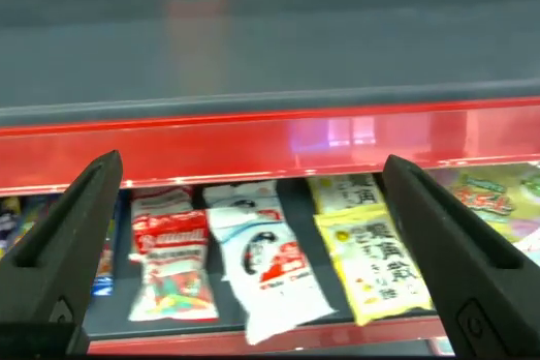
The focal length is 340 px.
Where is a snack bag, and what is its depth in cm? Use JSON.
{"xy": [382, 281], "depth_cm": 50.1}
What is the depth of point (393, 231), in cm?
55.8
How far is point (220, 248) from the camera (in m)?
0.54
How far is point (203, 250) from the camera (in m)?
0.53
